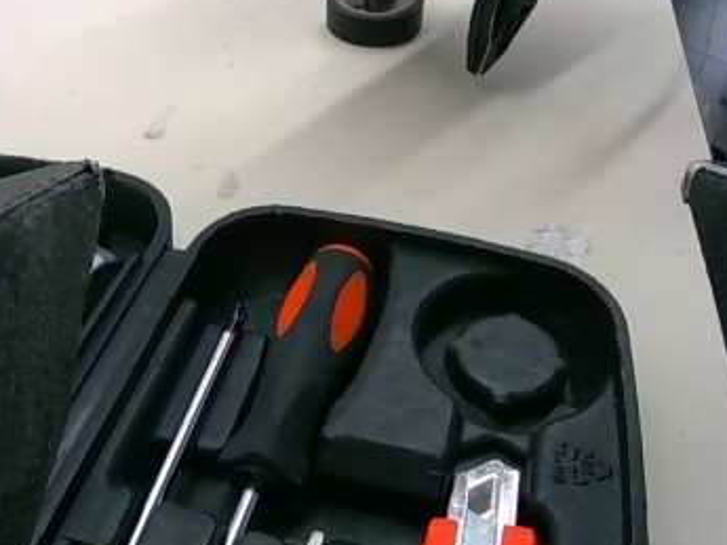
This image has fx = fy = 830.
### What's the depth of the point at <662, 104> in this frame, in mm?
401 mm

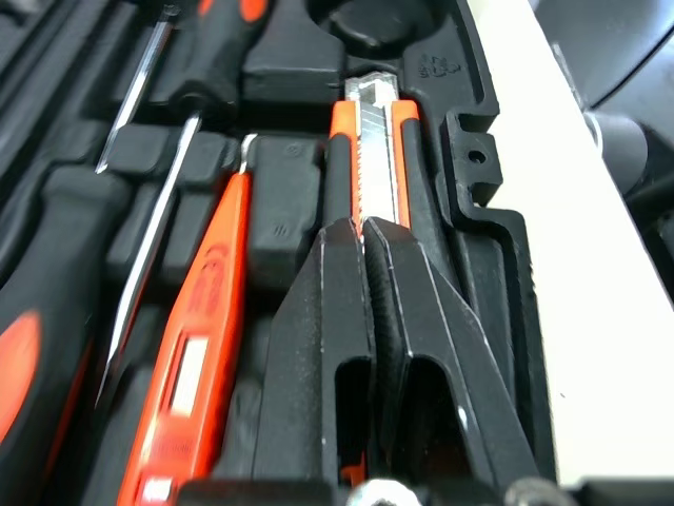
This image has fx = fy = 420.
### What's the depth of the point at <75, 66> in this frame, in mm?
139 mm

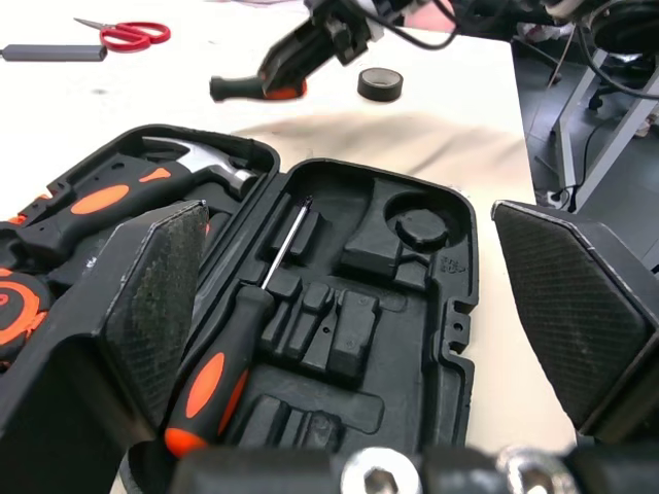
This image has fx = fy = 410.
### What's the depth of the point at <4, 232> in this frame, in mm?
227 mm

